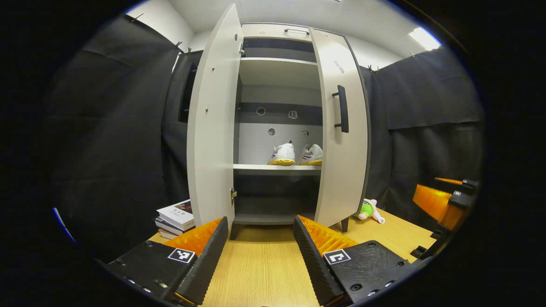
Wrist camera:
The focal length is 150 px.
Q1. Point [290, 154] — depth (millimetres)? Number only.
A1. 465

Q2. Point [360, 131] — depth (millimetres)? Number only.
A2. 446

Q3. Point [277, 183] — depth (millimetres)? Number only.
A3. 732

